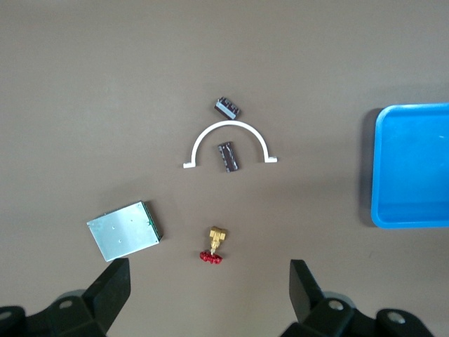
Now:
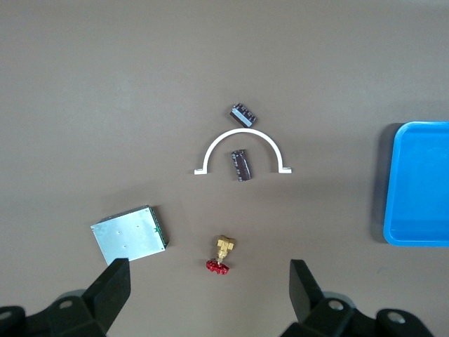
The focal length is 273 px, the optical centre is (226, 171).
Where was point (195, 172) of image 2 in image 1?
[184, 165]
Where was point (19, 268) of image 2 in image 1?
[22, 266]
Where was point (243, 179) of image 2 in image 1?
[231, 170]
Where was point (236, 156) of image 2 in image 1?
[222, 148]
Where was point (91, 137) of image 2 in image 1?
[84, 137]
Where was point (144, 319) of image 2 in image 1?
[143, 312]
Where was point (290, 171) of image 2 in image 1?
[275, 160]
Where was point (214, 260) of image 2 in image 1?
[207, 251]
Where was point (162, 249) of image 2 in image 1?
[156, 242]
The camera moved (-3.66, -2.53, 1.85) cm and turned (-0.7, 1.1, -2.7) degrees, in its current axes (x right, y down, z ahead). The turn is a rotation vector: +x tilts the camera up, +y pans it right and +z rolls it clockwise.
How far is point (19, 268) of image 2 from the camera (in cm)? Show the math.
Match in image 1: (22, 266)
Lens distortion: small
Without the rotation = (22, 266) rotated by (0.7, -1.1, 2.7) degrees = (10, 254)
Parallax in y = 254 − 268 = -14 px
Pixels from centre = 254 − 171 = 83 px
Depth = (focal length × move down − pixels from centre × move ahead) / parallax = (273 × (-2.53) − 83 × 1.85) / (-14) = (-690.69 − 153.55) / (-14) = -844.24 / (-14) = 60.3 cm
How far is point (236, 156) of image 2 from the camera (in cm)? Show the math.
Match in image 1: (222, 148)
Lens distortion: small
Without the rotation = (222, 148) rotated by (0.7, -1.1, 2.7) degrees = (218, 144)
Parallax in x = 218 − 236 = -18 px
Pixels from centre = 218 − 226 = -8 px
Depth = (focal length × move right − pixels from centre × move ahead) / parallax = (273 × (-3.66) − (-8) × 1.85) / (-18) = (-999.18 − (-14.8)) / (-18) = -984.38 / (-18) = 54.7 cm
